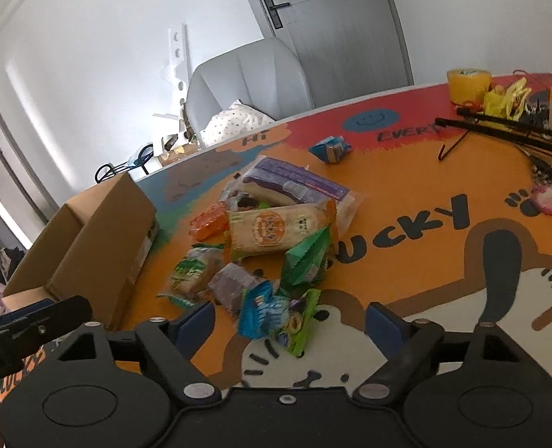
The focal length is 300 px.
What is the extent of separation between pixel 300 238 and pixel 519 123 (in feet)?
1.110

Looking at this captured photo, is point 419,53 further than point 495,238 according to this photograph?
Yes

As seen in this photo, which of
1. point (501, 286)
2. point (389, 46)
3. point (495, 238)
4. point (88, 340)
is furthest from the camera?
point (389, 46)

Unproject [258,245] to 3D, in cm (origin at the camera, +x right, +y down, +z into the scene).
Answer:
(-1.5, 1.9, 26.1)

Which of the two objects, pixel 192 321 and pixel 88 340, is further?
pixel 192 321

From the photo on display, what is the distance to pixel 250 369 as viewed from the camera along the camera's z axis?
203 millimetres

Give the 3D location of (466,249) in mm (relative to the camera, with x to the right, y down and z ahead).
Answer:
(156, 20, 208)

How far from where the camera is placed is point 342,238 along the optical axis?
274mm

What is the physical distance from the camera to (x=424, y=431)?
0.039 metres

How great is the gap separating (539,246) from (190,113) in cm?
114.7

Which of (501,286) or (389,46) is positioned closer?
(501,286)

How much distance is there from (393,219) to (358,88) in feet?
6.280

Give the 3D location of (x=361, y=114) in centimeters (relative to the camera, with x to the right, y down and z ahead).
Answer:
(14.8, -19.3, 48.4)

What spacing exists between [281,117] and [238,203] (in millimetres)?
832

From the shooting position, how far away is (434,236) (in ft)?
0.766

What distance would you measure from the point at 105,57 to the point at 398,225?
94.50 inches

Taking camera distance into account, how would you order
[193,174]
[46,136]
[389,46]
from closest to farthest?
[193,174] → [389,46] → [46,136]

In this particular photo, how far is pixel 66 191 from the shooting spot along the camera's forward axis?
2.522 m

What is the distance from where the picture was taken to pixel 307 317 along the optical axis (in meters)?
0.206

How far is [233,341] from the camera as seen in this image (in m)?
0.228

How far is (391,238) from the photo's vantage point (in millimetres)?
250

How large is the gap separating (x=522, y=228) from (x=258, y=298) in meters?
0.235

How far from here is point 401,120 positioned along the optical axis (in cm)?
42.0
